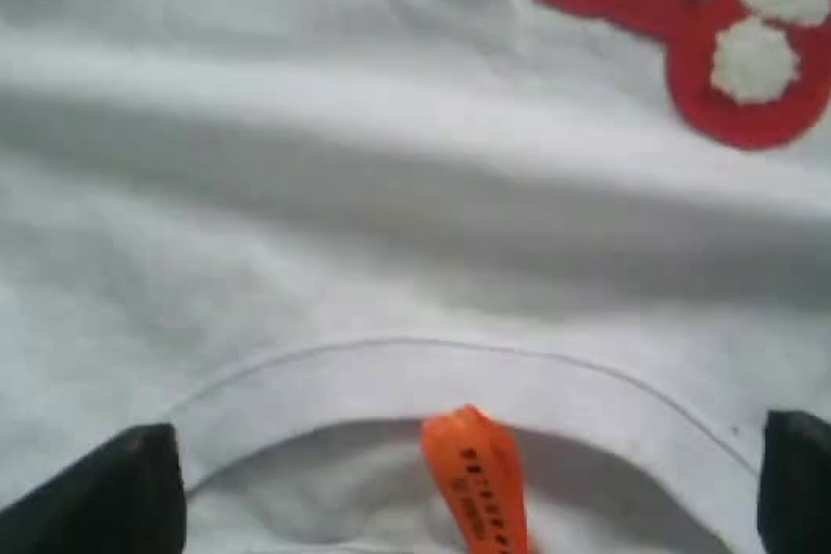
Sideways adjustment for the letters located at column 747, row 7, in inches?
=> Probably 2.6 inches right.
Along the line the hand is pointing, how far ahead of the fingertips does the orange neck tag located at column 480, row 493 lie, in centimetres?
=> The orange neck tag located at column 480, row 493: 5.2 centimetres.
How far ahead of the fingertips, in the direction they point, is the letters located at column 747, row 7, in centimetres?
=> Looks like 9.1 centimetres.
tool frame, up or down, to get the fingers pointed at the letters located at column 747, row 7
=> You'd move up.
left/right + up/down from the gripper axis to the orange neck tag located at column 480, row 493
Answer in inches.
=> Shift 0.1 inches right and 1.7 inches down.
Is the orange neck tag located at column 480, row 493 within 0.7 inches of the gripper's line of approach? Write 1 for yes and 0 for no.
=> 0
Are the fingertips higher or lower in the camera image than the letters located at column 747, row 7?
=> The fingertips are lower in the camera image.
